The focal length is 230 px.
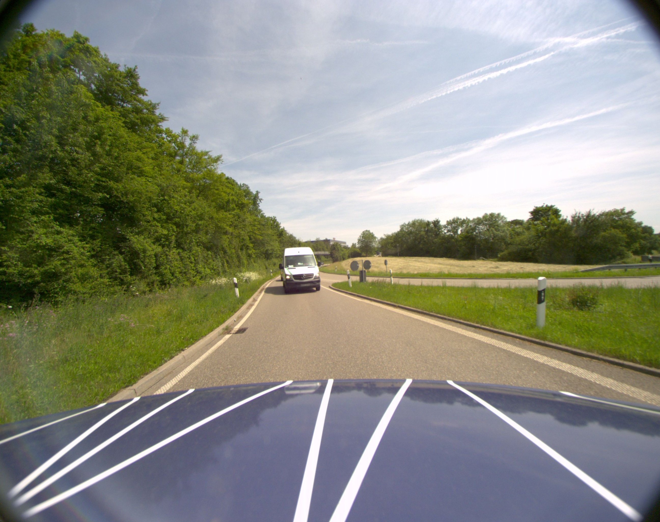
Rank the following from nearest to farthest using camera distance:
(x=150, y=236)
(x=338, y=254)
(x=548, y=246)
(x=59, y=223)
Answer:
(x=59, y=223)
(x=150, y=236)
(x=548, y=246)
(x=338, y=254)

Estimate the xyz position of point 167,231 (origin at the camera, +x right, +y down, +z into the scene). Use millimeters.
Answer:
(-10909, -2132, 15471)

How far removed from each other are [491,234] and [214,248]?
163ft

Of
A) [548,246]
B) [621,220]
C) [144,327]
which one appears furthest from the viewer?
[621,220]

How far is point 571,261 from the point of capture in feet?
110

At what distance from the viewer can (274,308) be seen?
29.5 feet

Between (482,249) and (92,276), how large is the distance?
57.9 metres

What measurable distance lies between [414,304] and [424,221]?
67.7 m

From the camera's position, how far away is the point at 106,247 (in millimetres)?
11333

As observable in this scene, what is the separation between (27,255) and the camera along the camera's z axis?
7924 mm

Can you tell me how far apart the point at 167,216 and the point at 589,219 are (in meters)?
49.9

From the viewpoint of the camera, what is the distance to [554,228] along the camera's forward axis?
34.7m

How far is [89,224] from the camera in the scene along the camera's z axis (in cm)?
1065

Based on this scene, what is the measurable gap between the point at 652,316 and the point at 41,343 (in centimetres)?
1252

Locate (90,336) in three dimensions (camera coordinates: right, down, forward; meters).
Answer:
(-4.94, 1.49, 4.75)

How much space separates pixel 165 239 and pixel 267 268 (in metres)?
35.9

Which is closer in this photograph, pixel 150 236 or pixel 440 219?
pixel 150 236

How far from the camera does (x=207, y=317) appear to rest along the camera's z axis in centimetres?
655

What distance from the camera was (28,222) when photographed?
8438 mm

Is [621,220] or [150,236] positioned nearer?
[150,236]

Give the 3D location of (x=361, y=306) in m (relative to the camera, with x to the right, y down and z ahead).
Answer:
(1.10, 1.56, 8.50)

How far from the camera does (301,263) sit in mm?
14308

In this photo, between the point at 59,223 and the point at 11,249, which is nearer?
the point at 11,249
